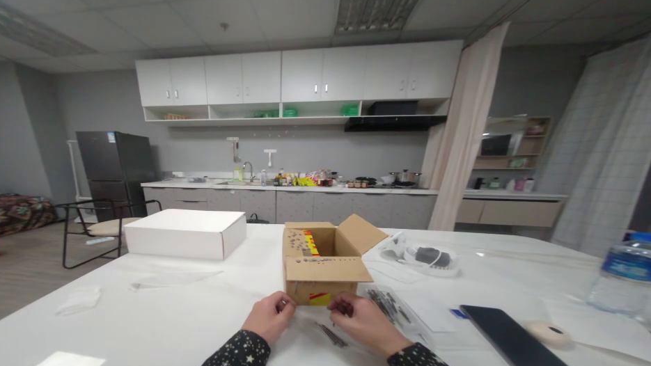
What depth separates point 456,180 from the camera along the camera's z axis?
7.585 feet

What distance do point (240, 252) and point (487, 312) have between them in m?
0.657

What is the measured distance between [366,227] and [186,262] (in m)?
0.561

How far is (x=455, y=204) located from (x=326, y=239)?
211.5 cm

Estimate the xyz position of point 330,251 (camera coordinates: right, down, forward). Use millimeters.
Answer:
(14, 277, 650)

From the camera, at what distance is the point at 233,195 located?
90.84 inches

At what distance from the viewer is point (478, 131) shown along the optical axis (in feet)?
7.057

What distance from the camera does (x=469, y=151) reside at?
7.364 feet

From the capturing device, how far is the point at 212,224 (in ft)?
2.103

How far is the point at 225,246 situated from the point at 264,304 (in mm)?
346

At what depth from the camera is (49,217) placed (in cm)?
280.5

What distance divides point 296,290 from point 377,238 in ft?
0.707

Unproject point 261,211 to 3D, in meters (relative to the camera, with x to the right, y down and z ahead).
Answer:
(-0.728, 0.436, 2.371)

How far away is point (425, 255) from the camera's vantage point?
2.219 feet

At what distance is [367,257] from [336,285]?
318 mm

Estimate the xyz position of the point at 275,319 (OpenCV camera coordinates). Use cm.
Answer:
(-8.3, 31.2, 33.5)

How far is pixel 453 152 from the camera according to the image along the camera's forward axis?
240.0cm

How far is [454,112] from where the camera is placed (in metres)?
2.394
